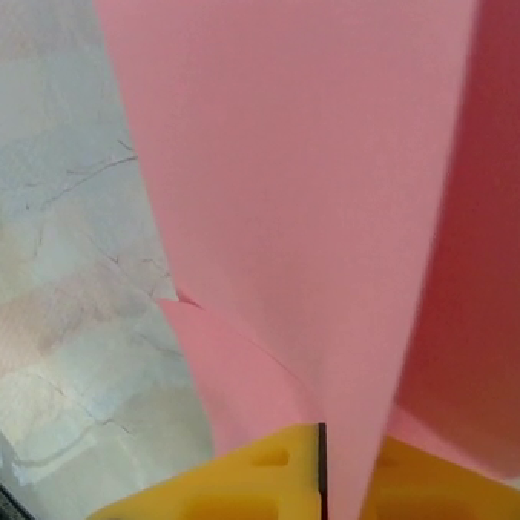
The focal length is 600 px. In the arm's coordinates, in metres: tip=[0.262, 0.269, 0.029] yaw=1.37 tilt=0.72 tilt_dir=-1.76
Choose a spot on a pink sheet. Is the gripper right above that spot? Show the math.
Pink sheet: pixel (388, 65)
Where the gripper would land: (391, 398)
Error right in the image ≈ -0.002 m
Error up in the image ≈ 0.057 m
Image right, in the arm's axes = (cos(yaw), sin(yaw)) = (cos(1.37), sin(1.37)) = (0.199, 0.980)
Image up, in the arm's axes = (-sin(yaw), cos(yaw)) = (-0.980, 0.199)
Move = error right × image right + error up × image up = -0.002 × (0.199, 0.980) + 0.057 × (-0.980, 0.199) = (-0.056, 0.009) m
New position = tip + move = (0.262, 0.269) + (-0.056, 0.009) = (0.206, 0.278) m
Length of the move = √((-0.056)² + 0.009²) = 0.057 m
Lined up (within 0.02 m)? 0.057 ≥ 0.02, so no
